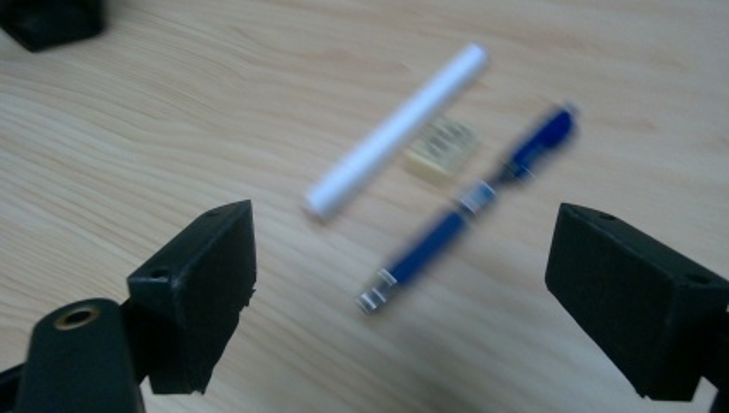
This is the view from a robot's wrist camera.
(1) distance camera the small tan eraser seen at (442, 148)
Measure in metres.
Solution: 0.172 metres
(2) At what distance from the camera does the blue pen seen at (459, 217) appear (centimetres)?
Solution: 15.3 centimetres
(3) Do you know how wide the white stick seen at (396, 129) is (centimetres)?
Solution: 1.5 centimetres
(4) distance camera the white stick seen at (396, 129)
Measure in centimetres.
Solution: 18.4 centimetres
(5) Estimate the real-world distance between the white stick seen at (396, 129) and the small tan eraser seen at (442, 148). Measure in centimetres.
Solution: 2.6 centimetres
